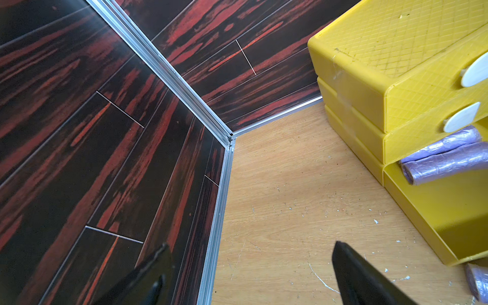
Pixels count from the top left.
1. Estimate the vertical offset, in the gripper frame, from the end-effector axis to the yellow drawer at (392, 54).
Up: 9.6 centimeters
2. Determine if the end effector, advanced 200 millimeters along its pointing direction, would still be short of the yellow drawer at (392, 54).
No
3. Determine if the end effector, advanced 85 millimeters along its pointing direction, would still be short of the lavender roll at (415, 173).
Yes
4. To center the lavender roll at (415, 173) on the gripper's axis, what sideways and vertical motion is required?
Right: 27.3 centimeters and down: 6.4 centimeters
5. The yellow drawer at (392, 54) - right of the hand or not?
Yes
